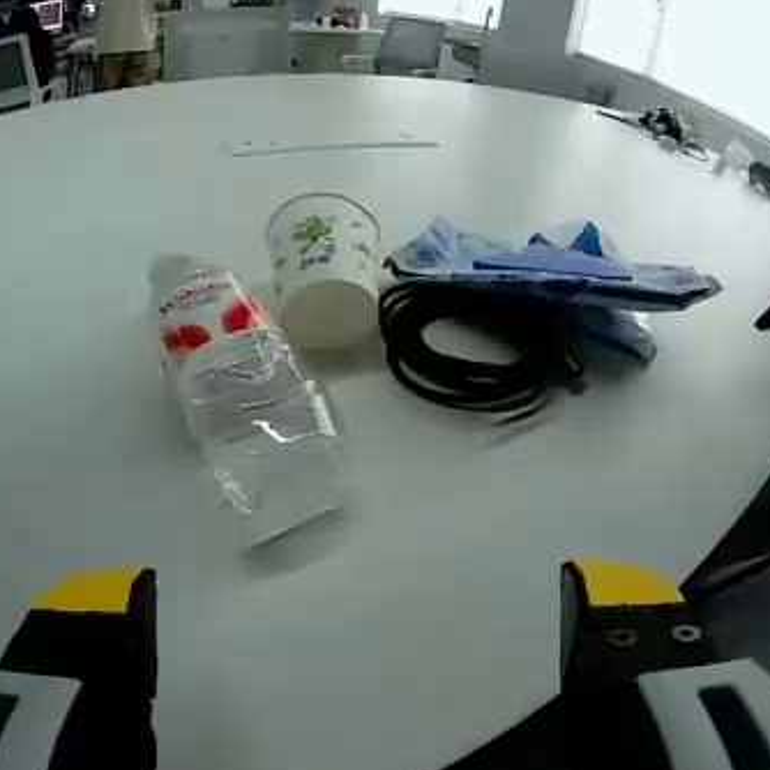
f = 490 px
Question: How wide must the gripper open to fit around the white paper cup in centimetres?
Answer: 5.6 centimeters.

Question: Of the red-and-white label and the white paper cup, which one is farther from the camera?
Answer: The white paper cup.

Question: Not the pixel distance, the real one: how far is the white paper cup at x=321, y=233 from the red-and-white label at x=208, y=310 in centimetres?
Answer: 8.6 centimeters.

